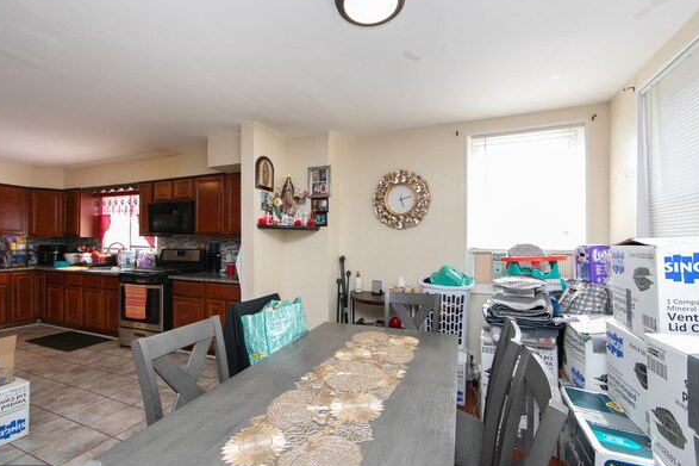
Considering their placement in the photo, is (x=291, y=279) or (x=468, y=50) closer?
(x=468, y=50)

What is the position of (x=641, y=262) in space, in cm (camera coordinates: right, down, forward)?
(110, 11, 120)

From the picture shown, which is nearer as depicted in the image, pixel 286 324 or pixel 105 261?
pixel 286 324

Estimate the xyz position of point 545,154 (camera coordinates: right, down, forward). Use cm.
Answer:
(181, -72, 293)

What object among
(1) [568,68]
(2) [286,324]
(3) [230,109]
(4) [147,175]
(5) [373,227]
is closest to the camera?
(2) [286,324]

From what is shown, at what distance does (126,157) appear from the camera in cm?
456

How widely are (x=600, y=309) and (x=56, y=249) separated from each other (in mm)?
6986

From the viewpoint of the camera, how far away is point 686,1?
1.58 meters

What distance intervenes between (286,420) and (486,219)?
2.74 m

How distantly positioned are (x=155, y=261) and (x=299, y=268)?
2417 millimetres

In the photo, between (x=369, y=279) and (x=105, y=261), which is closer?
(x=369, y=279)

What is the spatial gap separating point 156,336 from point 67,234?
5569mm

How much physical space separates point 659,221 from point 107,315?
18.8ft

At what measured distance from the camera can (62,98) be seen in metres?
2.62

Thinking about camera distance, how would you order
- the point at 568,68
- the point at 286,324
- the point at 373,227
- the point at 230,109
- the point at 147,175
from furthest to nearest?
the point at 147,175 > the point at 373,227 > the point at 230,109 > the point at 568,68 > the point at 286,324

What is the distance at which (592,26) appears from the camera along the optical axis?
1736mm

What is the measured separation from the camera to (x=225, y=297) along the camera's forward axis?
338 cm

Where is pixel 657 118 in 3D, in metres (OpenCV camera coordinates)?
(1.98, -0.73, 2.05)

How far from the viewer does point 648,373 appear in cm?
107

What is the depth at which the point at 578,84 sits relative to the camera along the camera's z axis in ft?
7.78

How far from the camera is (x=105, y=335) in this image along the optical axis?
4.27 m

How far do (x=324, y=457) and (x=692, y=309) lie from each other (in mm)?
1286

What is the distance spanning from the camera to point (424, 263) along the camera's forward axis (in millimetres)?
3296
